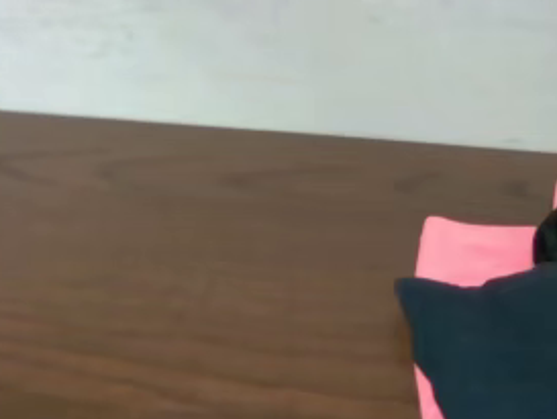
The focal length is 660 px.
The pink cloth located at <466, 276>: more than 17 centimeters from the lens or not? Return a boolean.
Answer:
True
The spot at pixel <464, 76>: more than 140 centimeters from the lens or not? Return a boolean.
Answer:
False
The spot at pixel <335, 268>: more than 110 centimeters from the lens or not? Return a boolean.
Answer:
False
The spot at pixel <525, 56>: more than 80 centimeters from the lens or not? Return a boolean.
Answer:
False
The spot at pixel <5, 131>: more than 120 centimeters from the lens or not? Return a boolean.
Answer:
False
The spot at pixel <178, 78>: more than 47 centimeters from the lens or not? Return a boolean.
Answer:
True
